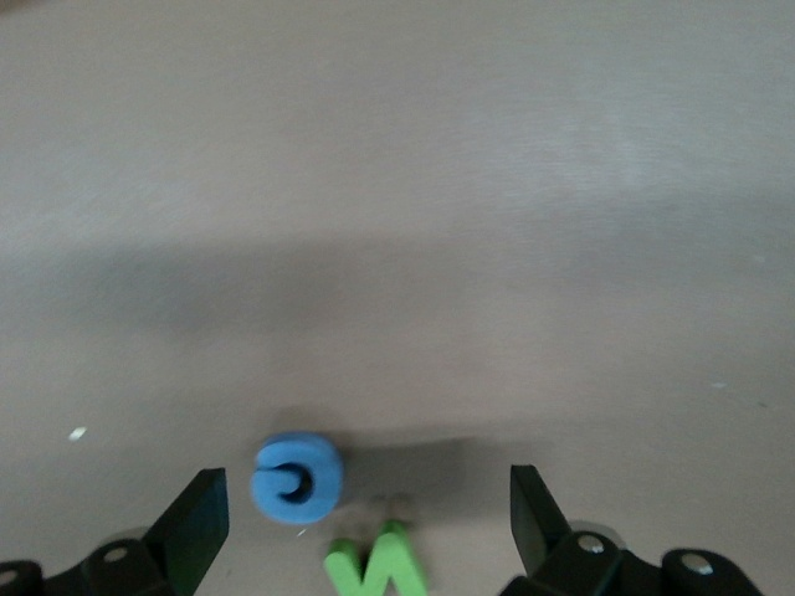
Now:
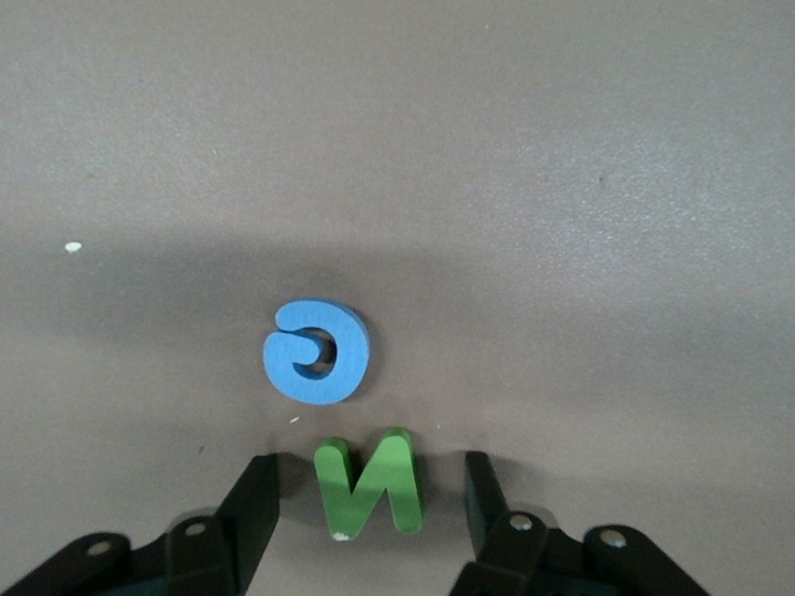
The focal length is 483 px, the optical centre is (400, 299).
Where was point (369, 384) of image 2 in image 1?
[355, 490]
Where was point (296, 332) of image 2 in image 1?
[276, 468]
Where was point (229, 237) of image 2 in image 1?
[201, 397]
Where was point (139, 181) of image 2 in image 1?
[110, 367]
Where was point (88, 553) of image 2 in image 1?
on the gripper
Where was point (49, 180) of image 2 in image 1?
[31, 384]
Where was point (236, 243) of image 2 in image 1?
[209, 400]
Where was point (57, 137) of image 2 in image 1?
[28, 346]
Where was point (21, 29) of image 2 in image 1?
out of view
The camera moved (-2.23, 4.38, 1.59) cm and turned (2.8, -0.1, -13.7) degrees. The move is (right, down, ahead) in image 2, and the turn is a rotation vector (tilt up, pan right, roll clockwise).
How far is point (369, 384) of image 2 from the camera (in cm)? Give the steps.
In image 1: (355, 490)
Lens distortion: small
Corrected for the turn = (355, 490) rotated by (-2.8, 0.1, 13.7) degrees = (307, 501)
Shift in y = 501 - 384 = 117 px
Pixels from centre = 501 - 299 = 202 px
Depth = (focal length * move down - pixels from centre * move ahead) / shift = (483 * 4.38 - 202 * 1.59) / 117 = (2115.54 - 321.18) / 117 = 1794.36 / 117 = 15.3 cm
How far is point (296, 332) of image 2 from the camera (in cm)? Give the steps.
In image 1: (276, 468)
Lens distortion: small
Corrected for the turn = (276, 468) rotated by (-2.8, 0.1, 13.7) degrees = (235, 460)
Shift in y = 460 - 332 = 128 px
Pixels from centre = 460 - 299 = 161 px
Depth = (focal length * move down - pixels from centre * move ahead) / shift = (483 * 4.38 - 161 * 1.59) / 128 = (2115.54 - 255.99) / 128 = 1859.55 / 128 = 14.5 cm
